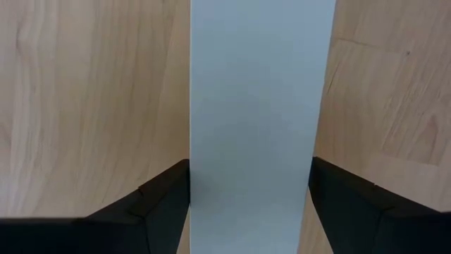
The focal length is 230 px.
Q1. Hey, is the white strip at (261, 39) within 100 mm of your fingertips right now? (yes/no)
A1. yes

